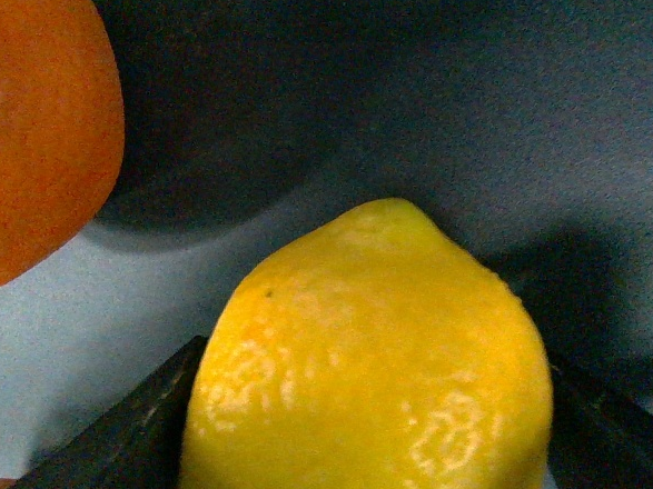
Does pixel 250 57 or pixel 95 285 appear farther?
pixel 95 285

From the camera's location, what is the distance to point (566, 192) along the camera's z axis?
0.09 metres

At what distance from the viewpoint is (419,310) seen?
67 mm

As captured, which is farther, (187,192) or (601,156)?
(187,192)

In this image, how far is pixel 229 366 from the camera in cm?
6.9

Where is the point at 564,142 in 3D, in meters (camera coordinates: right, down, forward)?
(0.047, -0.020, 0.087)

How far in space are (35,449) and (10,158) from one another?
0.13m

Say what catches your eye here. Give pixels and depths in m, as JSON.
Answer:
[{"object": "orange", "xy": [25, 128], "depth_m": 0.073}]

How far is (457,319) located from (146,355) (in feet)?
0.32

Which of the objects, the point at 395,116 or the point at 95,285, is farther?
the point at 95,285

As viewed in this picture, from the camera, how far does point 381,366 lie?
0.212 ft

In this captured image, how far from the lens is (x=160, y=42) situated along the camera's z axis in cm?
10.9

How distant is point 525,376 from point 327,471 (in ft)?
0.11

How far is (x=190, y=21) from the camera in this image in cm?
10.7

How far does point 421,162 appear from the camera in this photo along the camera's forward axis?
96 millimetres

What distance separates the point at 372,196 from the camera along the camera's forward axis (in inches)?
3.93

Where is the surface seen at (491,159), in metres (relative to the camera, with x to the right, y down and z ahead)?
(0.034, -0.017, 0.091)
